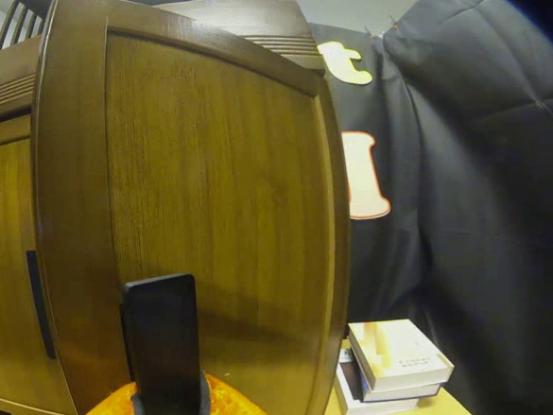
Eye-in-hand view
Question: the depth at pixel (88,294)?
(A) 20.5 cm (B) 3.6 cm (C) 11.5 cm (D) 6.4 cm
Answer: (C) 11.5 cm

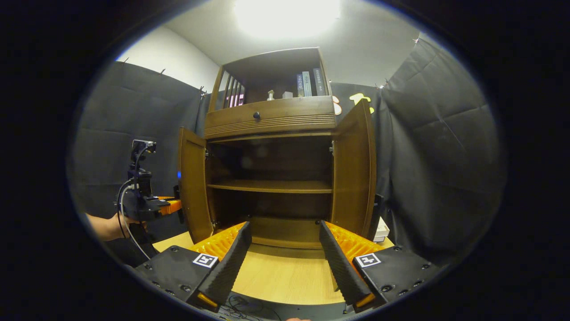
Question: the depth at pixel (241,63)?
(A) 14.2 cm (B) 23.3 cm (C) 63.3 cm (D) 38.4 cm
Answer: (C) 63.3 cm

